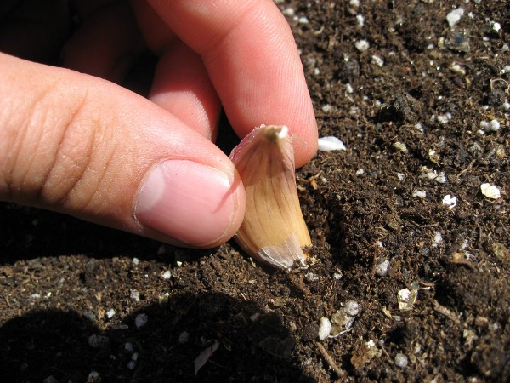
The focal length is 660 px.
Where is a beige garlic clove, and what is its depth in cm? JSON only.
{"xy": [271, 198], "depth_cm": 10.6}
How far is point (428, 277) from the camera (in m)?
0.099
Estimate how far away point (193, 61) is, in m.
0.121
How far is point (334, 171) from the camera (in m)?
0.111
